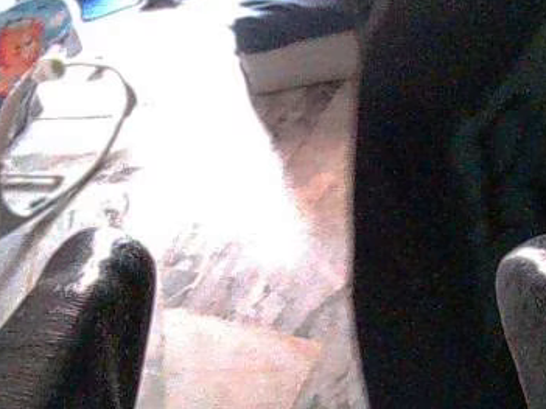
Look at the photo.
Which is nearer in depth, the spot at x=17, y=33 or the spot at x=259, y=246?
The spot at x=259, y=246

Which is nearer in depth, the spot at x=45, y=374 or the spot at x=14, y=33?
The spot at x=45, y=374

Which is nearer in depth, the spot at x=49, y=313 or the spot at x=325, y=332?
The spot at x=49, y=313

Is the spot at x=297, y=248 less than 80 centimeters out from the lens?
No

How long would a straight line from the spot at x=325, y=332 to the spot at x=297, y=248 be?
Approximately 20.9 centimeters

